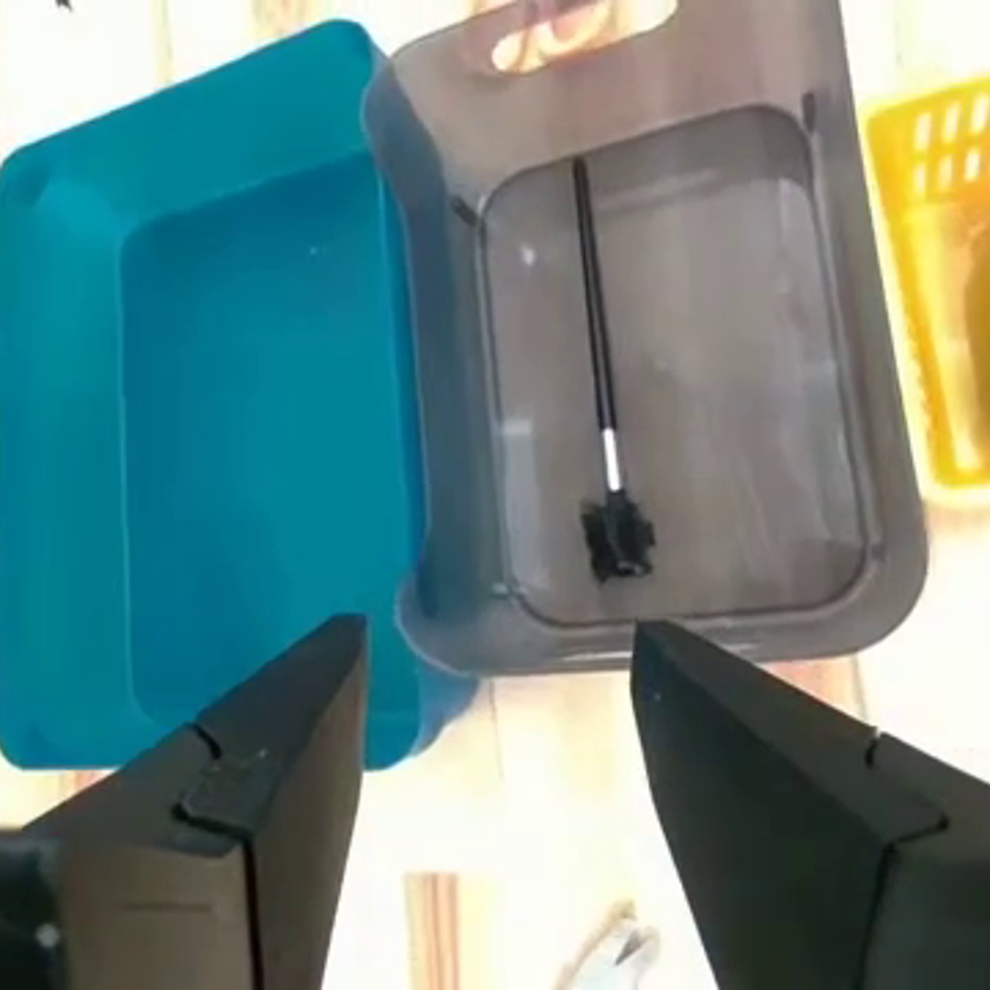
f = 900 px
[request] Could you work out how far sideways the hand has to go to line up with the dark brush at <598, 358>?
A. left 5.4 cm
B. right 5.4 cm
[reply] B.
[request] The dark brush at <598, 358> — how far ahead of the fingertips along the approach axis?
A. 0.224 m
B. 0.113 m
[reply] A.
